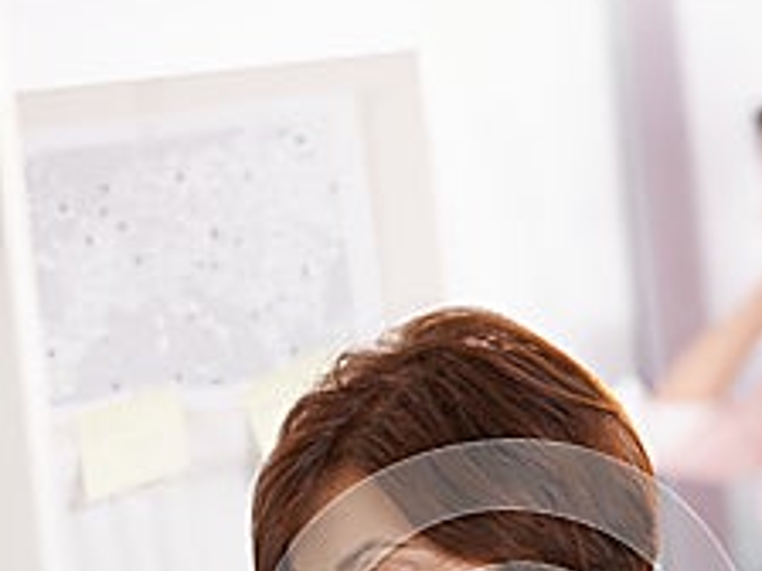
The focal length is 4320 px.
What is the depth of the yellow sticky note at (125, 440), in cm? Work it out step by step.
Endpoints: (75, 445), (189, 445)
Physical size ≈ 7.8 cm
Size in the image = 189 − 75 = 114 px
Depth = focal length × physical size ÷ size in the image = 4320 × 7.8 ÷ 114 = 295.6 cm
